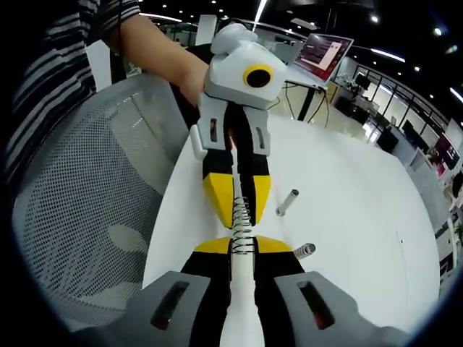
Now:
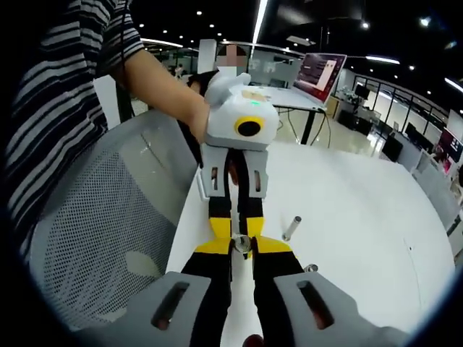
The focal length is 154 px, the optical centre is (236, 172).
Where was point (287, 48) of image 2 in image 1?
[290, 30]
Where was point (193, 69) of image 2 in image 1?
[191, 44]
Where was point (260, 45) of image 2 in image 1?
[262, 24]
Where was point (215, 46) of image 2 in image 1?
[215, 22]
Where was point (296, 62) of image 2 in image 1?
[298, 44]
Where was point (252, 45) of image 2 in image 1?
[254, 23]
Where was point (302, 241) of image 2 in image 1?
[298, 216]
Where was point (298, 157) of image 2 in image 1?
[296, 132]
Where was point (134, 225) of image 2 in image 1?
[118, 193]
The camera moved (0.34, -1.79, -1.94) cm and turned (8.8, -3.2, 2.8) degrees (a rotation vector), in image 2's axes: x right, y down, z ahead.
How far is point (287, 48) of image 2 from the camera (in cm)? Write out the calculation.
Same point in image 1: (290, 30)
Lens distortion: too large to triangulate
Estimated depth ~ 378.0 cm
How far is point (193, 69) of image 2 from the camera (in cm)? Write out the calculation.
Same point in image 1: (191, 44)
Lens distortion: too large to triangulate
Estimated depth ~ 425.1 cm
